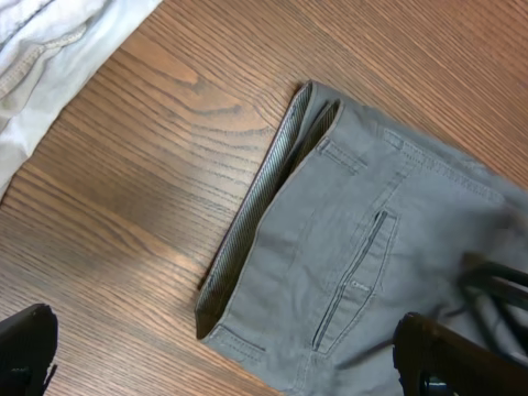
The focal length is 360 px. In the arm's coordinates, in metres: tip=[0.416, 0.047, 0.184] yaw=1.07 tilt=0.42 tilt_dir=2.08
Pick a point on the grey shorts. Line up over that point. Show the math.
Grey shorts: at (372, 202)
Going straight down, the gripper lands at: (170, 217)
Gap right in the picture ≈ 0.170 m
Gap up in the picture ≈ 0.010 m
Picture right, in the arm's axes = (cos(yaw), sin(yaw)) = (cos(1.07), sin(1.07)) = (0.480, 0.877)
Picture up, in the arm's axes = (-sin(yaw), cos(yaw)) = (-0.877, 0.480)
Move = gap right · picture right + gap up · picture up = 0.170 · (0.480, 0.877) + 0.010 · (-0.877, 0.480) = (0.073, 0.154) m
New position = tip + move = (0.416, 0.047) + (0.073, 0.154) = (0.489, 0.201) m
Length of the move = √(0.073² + 0.154²) = 0.170 m
Lined up already (within 0.02 m)? 0.170 ≥ 0.02, so no
